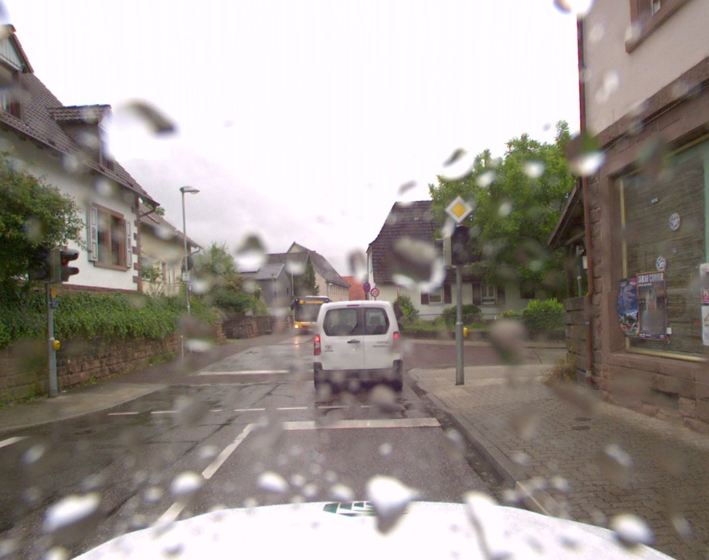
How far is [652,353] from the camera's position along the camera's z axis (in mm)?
6290

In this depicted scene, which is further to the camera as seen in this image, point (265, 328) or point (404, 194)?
point (265, 328)

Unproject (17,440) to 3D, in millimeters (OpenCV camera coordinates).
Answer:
(-6381, 3017, 9433)

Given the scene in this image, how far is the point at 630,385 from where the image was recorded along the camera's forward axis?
21.0ft

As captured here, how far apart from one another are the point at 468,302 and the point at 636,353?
91.7ft

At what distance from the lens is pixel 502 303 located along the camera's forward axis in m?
34.1

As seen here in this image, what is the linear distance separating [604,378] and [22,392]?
33.7 ft

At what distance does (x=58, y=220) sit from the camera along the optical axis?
9203 mm

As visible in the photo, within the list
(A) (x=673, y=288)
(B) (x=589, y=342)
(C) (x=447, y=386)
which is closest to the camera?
(A) (x=673, y=288)

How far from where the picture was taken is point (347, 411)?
7728 millimetres

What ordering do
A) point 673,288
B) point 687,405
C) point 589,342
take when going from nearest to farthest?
point 687,405 → point 673,288 → point 589,342

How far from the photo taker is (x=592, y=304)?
290 inches

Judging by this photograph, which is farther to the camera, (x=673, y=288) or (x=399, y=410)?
(x=399, y=410)

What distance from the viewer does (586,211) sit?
24.5 feet

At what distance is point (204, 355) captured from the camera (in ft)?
59.8

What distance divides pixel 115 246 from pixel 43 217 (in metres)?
10.6

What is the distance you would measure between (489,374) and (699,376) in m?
6.31

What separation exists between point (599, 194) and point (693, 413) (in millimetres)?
3266

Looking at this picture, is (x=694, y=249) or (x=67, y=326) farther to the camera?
(x=67, y=326)

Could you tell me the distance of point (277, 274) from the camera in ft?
171

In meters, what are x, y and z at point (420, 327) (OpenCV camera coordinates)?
(3.27, 2.33, 24.84)

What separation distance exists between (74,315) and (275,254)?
56374 millimetres

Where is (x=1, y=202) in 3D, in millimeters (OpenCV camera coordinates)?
(-5910, -1263, 8583)
